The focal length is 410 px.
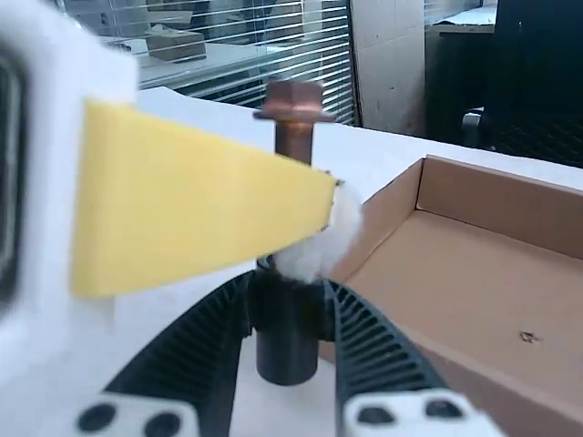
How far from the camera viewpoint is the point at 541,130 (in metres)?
0.641

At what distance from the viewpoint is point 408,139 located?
0.424 metres

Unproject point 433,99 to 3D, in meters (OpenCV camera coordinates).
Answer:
(0.425, -0.382, 1.319)

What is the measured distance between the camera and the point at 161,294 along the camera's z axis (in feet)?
0.801

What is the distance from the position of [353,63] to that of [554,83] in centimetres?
44.6

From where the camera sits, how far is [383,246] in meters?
0.262

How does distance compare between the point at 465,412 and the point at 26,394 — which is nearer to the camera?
the point at 465,412

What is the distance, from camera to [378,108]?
1.072 metres

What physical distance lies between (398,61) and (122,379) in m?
1.166

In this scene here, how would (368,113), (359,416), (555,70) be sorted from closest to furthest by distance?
(359,416), (555,70), (368,113)

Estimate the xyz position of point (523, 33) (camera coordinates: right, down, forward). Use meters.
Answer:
(0.321, -0.268, 0.592)

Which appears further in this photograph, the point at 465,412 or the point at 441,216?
the point at 441,216

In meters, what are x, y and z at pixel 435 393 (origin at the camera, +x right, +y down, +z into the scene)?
(0.026, 0.034, 0.080)

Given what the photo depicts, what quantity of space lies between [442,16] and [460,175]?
1.234 meters

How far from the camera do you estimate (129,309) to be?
236 millimetres

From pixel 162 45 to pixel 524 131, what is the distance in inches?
26.60

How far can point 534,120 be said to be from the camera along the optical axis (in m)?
0.641

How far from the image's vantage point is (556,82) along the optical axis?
599 mm

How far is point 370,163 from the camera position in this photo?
1.254 ft

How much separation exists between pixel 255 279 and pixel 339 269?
0.110m

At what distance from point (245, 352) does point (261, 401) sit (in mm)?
27

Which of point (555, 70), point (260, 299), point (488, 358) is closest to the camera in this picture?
point (260, 299)

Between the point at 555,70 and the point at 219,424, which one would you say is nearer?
the point at 219,424
